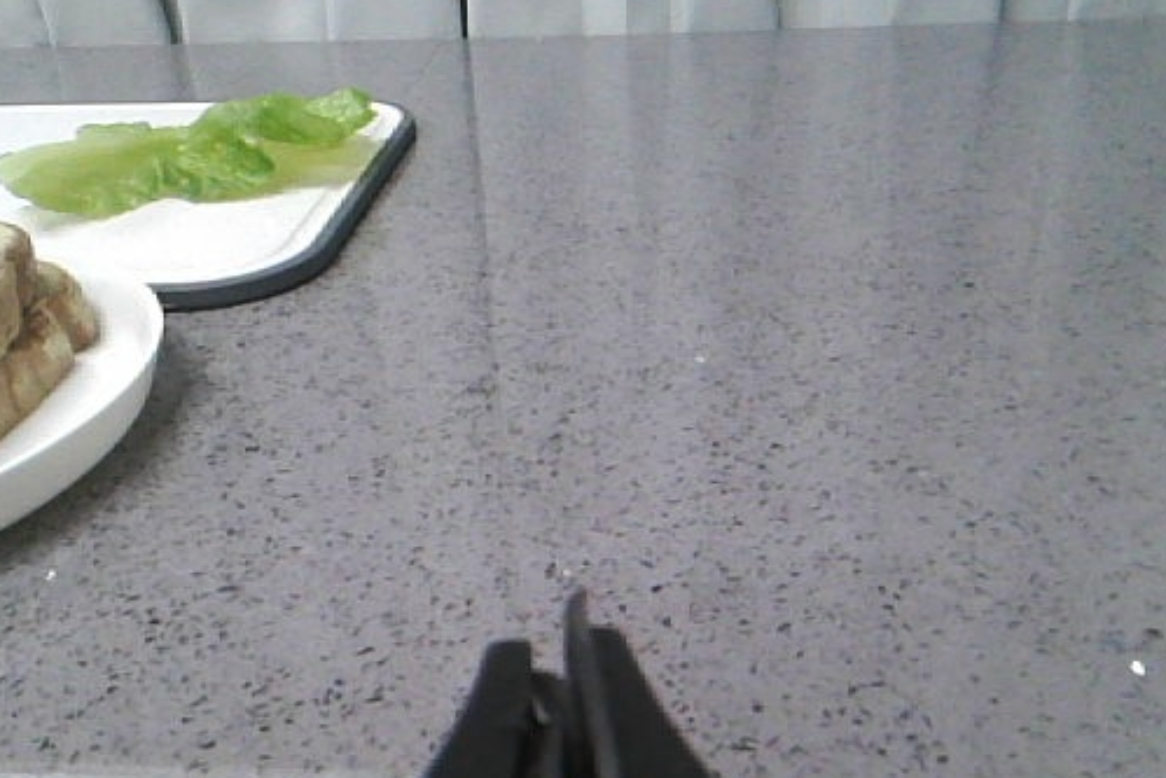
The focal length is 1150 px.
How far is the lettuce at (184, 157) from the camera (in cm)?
43.8
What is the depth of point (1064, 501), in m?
0.266
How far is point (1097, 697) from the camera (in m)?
0.211
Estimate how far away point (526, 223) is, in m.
0.445
